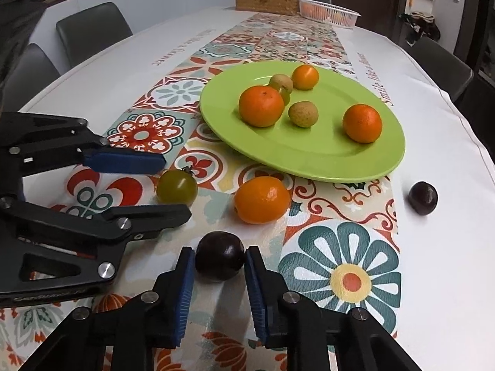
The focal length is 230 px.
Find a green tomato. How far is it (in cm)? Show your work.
Location: (177, 187)
Edge pixels: (157, 184), (197, 187)
Apparent size = sqrt((197 - 157)^2 + (187 - 184)^2) = 40 px
Actual size ≈ 2.7 cm
Distance from the camera = focal length * actual size / apparent size = 230 * 2.7 / 40 = 15.5 cm
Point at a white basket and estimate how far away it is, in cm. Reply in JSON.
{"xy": [316, 11], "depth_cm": 63.2}
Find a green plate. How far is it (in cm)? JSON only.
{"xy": [320, 152], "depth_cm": 18.6}
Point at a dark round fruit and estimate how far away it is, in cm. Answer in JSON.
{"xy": [219, 253], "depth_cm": 11.4}
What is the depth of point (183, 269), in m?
0.098
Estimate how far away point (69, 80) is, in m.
0.365
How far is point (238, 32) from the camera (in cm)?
47.2
